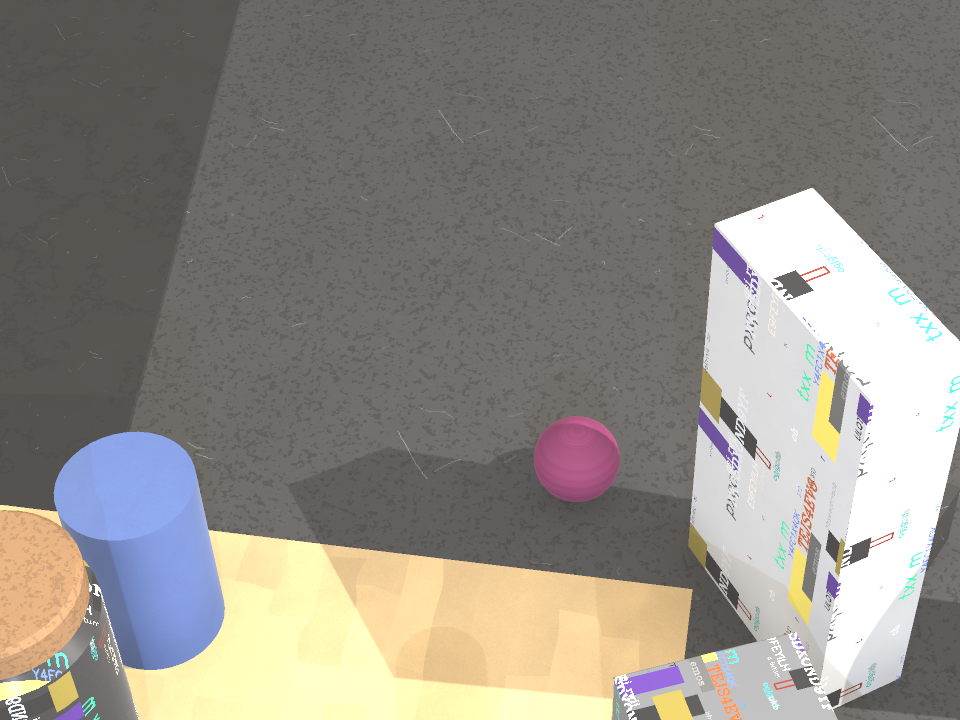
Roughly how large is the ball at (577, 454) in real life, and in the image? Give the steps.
Real span: about 3.6 cm
Edge pixels: (577, 416), (577, 501)
Span in pixels = 501 - 416 = 85 px
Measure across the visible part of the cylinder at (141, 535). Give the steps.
Real span: about 9.8 cm
Edge pixels: (108, 436), (183, 662)
Span in pixels = sqrt((183 - 108)^2 + (662 - 436)^2) = 238 px
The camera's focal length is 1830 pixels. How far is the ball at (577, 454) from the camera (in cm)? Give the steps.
Depth = focal length * real span / span in pixels = 1830 * 3.6 / 85 = 77.5 cm
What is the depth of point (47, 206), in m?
2.16
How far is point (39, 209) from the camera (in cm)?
216.0
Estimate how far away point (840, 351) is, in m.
0.59
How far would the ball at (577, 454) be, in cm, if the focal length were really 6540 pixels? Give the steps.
Depth = focal length * real span / span in pixels = 6540 * 3.6 / 85 = 277.0 cm
